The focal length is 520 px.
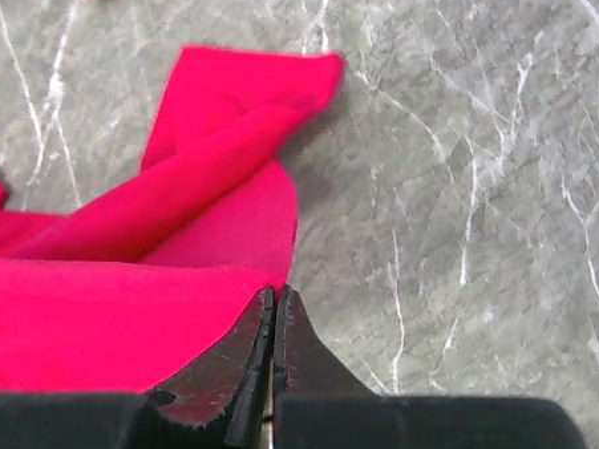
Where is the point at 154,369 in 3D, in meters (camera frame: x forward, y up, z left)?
(0.289, -0.081, 0.081)

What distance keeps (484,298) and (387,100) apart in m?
0.146

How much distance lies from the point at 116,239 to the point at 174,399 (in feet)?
0.873

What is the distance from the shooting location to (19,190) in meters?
0.419

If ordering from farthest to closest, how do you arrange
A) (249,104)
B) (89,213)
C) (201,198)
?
1. (249,104)
2. (201,198)
3. (89,213)

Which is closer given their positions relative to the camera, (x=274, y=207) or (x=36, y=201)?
(x=274, y=207)

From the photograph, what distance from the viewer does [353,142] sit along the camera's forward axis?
0.360 metres

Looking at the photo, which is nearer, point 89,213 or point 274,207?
point 89,213

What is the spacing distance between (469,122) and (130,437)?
343 millimetres

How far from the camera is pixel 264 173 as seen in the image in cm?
35.1

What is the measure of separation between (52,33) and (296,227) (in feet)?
0.837

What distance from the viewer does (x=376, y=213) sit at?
356 millimetres

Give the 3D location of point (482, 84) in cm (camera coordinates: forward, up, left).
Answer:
(34.2, 9.1, -11.9)

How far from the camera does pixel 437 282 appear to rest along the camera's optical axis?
34.7cm

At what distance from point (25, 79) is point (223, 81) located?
0.171 metres

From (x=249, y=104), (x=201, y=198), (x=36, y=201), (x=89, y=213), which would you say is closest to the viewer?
(x=89, y=213)

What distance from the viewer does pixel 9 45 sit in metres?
0.421

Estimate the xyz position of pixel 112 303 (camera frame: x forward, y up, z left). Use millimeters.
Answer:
(286, -44, 103)

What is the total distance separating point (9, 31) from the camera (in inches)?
16.58

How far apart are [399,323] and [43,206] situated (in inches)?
11.42

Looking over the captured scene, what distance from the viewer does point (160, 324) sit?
0.926ft

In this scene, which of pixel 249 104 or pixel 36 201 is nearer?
pixel 249 104

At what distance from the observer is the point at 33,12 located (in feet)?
1.366
